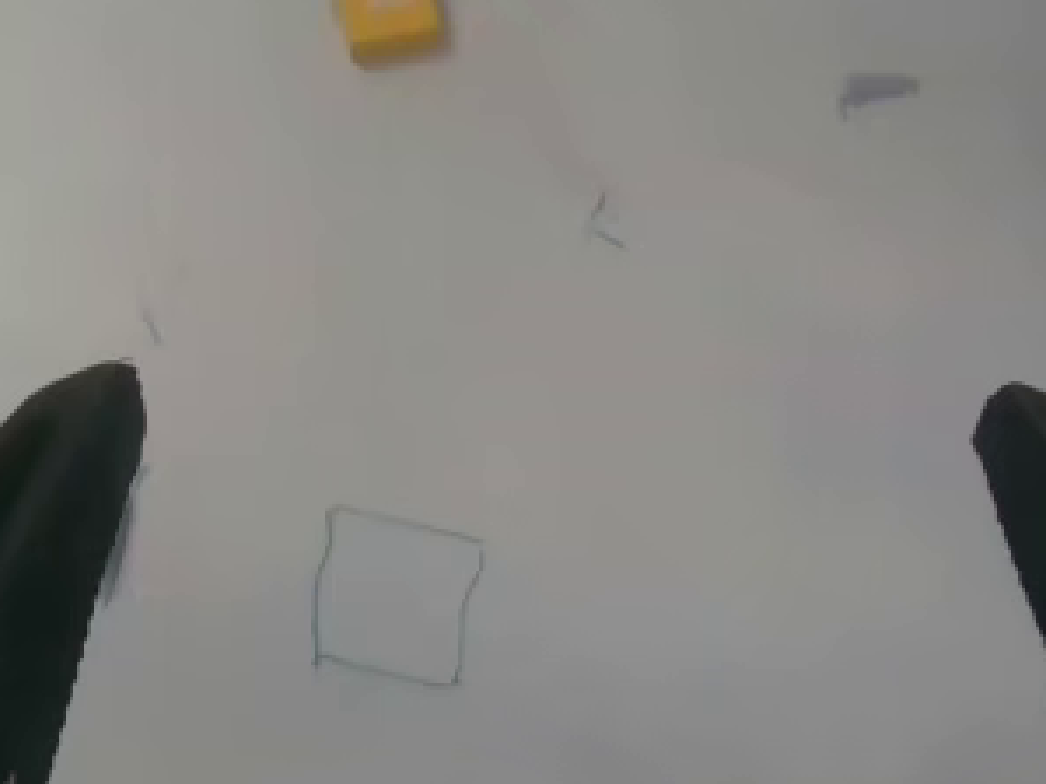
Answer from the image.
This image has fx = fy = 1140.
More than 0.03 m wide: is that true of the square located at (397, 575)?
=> yes
